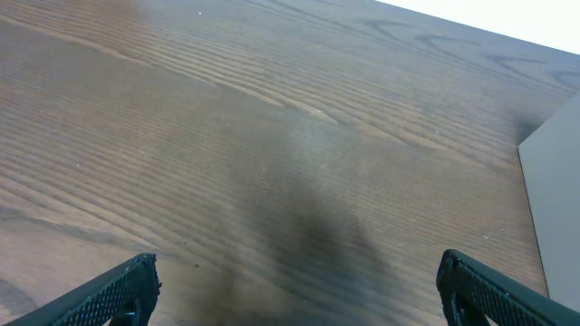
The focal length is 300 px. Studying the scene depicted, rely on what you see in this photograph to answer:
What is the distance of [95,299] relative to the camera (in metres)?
0.067

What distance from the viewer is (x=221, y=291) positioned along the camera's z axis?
0.196 m

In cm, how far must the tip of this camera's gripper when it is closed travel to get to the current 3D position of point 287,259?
12.5

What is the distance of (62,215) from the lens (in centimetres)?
21.3

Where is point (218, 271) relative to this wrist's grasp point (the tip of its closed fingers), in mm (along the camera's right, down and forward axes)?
(-50, 41, 108)

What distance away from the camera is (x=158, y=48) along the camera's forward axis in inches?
13.92

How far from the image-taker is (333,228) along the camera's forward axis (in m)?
0.235

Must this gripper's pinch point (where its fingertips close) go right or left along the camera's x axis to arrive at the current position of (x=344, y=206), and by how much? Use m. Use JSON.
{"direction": "right", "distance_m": 0.045}

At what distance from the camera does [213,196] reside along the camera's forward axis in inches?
9.40

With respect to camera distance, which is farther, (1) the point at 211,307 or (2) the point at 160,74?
(2) the point at 160,74

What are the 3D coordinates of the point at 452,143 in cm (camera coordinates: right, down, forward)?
(17.3, -2.2, 31.6)

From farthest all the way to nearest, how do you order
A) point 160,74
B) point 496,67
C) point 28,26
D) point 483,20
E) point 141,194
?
point 483,20, point 496,67, point 28,26, point 160,74, point 141,194

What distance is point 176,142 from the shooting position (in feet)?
0.881

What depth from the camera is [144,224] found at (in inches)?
8.56

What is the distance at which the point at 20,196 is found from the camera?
0.218 m

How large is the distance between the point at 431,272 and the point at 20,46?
471 millimetres

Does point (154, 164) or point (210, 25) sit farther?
point (210, 25)

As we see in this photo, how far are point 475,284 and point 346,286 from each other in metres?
0.144

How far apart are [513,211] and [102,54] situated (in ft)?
1.505

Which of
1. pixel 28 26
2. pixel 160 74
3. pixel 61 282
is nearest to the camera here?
pixel 61 282

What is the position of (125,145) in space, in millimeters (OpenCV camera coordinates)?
(-148, -16, 259)

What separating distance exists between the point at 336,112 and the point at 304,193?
0.374 ft

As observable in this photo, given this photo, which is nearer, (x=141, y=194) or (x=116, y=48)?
(x=141, y=194)

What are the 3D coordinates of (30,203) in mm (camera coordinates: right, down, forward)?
(-194, 29, 216)

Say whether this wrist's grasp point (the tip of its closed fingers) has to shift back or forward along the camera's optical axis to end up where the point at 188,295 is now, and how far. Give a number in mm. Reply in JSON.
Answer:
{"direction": "forward", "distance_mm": 96}

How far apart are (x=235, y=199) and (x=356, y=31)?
1.116 ft

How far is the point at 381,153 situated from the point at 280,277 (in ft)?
0.518
